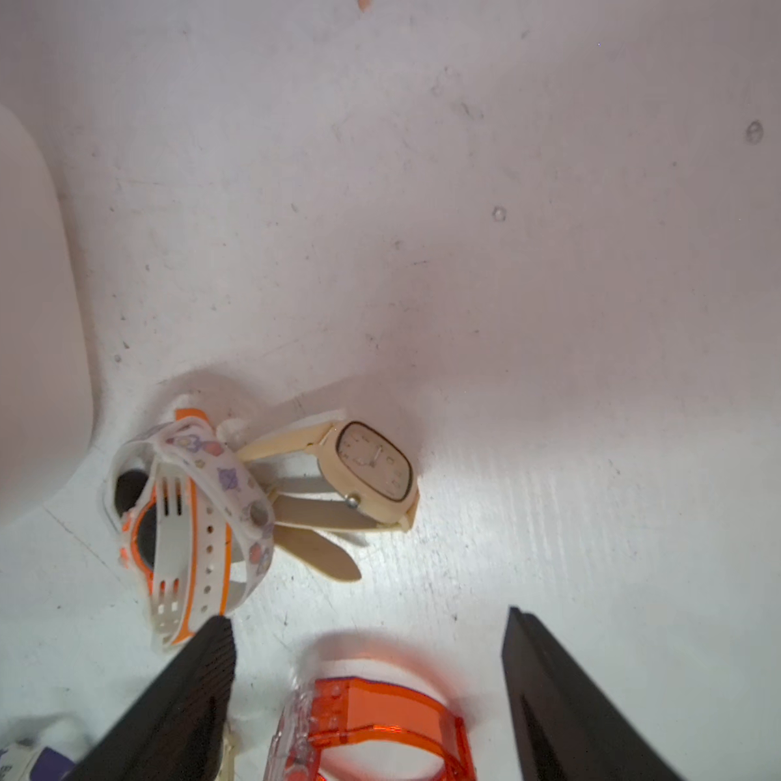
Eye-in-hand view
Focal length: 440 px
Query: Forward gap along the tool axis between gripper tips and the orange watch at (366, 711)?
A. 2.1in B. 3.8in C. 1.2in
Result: C. 1.2in
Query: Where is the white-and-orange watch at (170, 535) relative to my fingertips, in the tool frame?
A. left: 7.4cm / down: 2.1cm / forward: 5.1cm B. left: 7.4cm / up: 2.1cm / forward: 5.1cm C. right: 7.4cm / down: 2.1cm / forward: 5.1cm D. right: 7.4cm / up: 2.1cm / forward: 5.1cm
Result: A. left: 7.4cm / down: 2.1cm / forward: 5.1cm
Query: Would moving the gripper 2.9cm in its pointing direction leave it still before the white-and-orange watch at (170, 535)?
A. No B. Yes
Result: B. Yes
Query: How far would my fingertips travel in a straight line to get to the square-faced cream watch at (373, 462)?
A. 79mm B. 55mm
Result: B. 55mm
